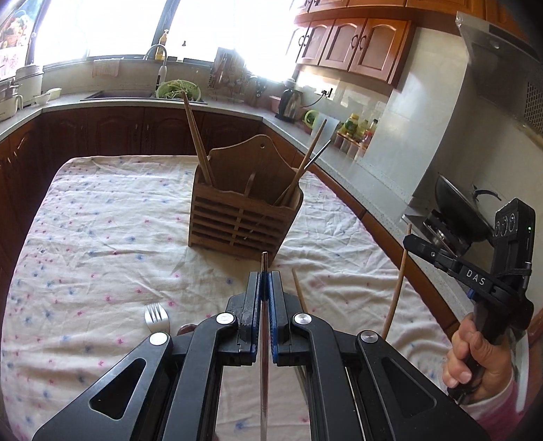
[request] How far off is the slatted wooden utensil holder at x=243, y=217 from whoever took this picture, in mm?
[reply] 300 mm
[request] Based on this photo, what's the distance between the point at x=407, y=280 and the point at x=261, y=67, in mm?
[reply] 1984 mm
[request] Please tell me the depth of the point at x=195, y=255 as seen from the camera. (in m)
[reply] 0.320 m
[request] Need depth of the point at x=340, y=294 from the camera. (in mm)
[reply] 354 mm
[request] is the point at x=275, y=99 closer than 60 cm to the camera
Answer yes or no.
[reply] No
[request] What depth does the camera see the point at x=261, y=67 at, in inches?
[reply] 63.6 in
